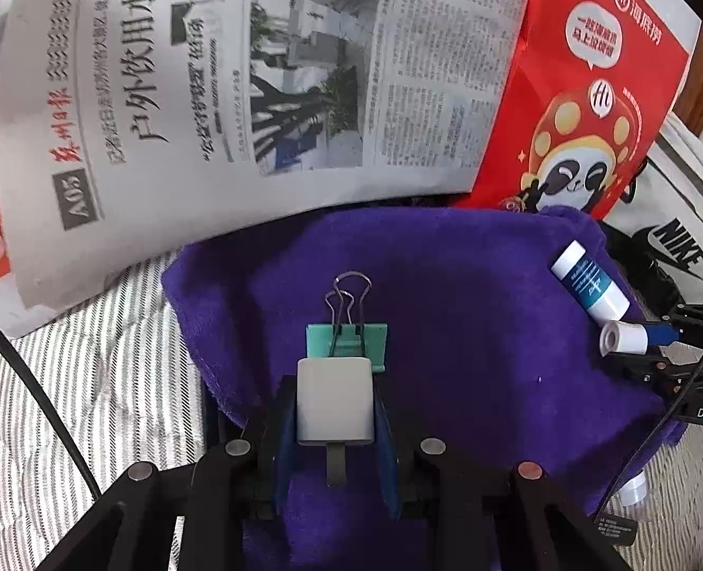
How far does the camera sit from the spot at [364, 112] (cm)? Close to 15.4 cm.
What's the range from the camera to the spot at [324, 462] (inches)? 5.4 in.
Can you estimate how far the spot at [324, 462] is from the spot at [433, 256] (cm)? I get 14.9 cm.
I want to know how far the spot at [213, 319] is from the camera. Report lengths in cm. Around 14.1 cm.
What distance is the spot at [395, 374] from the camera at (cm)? Roughly 17.1 cm.
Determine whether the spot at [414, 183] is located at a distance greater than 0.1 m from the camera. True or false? True.
